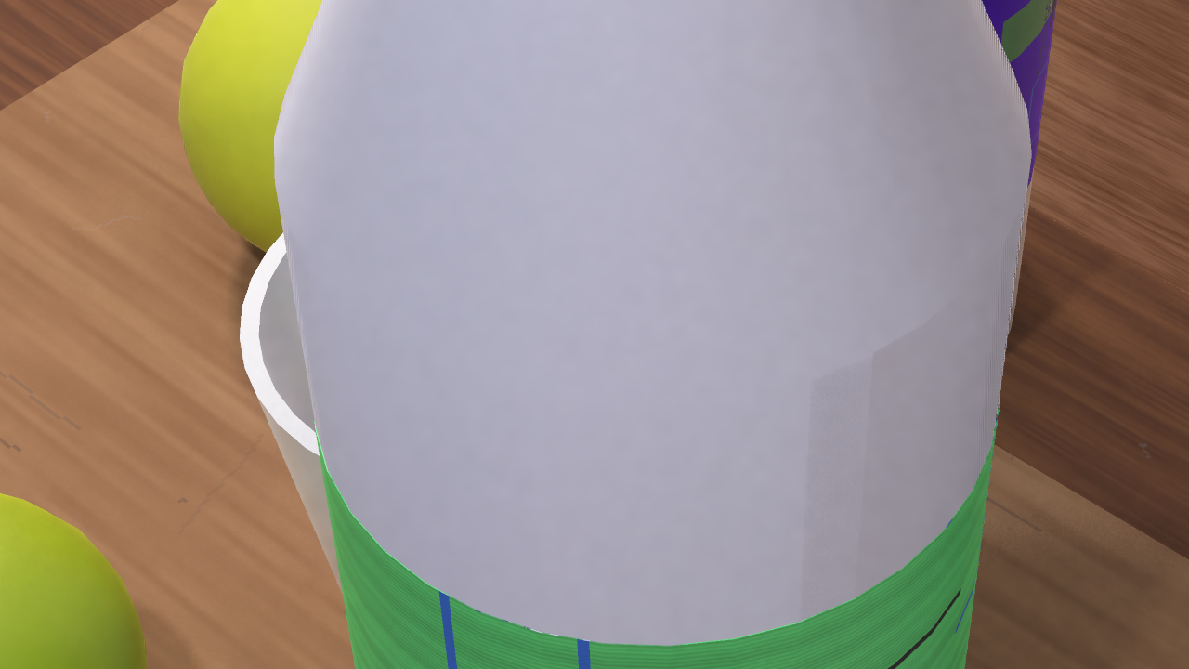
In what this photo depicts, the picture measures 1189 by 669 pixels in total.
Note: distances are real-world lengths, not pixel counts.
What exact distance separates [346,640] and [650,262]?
23.4 centimetres

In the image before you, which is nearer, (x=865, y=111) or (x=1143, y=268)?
(x=865, y=111)

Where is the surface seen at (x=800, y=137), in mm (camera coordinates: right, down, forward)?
(18, -17, 209)

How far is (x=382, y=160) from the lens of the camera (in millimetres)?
218

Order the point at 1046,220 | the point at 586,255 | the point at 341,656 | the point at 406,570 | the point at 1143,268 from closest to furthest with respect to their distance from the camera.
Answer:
the point at 586,255 → the point at 406,570 → the point at 341,656 → the point at 1046,220 → the point at 1143,268

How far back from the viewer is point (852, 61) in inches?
8.24

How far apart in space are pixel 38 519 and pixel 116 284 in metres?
0.118

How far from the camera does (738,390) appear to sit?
21.5cm

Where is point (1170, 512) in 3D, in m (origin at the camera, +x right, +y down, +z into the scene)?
(0.107, 0.033, 0.446)

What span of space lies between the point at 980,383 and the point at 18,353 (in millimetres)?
288

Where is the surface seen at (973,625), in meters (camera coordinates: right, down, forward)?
(0.068, 0.052, 0.428)

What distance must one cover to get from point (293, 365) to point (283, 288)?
13 millimetres

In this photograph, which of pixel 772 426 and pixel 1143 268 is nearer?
pixel 772 426

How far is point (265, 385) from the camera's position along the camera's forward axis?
37.0cm

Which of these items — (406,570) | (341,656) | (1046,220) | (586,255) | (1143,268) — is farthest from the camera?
(1143,268)

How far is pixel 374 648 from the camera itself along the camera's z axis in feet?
0.885

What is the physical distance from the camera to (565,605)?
0.782ft

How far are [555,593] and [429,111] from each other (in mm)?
53

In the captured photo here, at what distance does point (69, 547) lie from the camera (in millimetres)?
384

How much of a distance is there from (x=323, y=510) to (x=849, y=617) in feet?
0.484

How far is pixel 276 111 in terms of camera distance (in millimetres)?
455

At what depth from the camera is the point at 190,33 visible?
55.5 centimetres

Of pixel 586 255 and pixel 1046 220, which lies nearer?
pixel 586 255
